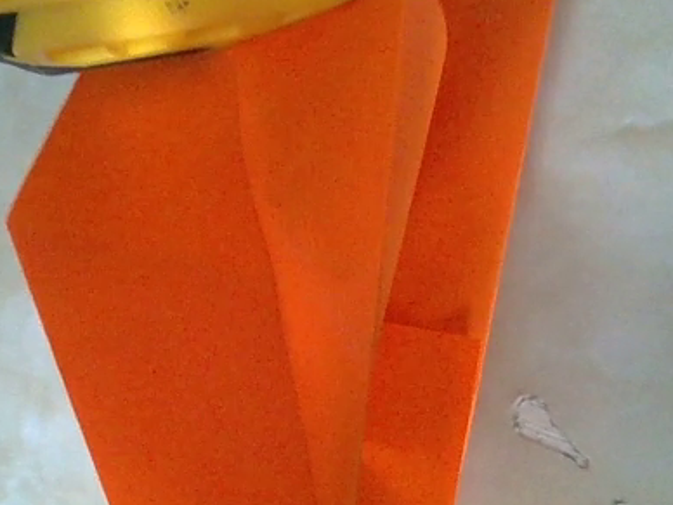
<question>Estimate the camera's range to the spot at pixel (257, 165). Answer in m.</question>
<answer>0.127m.</answer>
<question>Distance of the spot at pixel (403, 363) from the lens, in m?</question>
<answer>0.108m.</answer>
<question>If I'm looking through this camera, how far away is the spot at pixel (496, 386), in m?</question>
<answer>0.107m.</answer>
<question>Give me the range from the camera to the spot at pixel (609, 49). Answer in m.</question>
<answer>0.108m.</answer>
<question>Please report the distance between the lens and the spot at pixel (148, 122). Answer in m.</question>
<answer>0.139m.</answer>
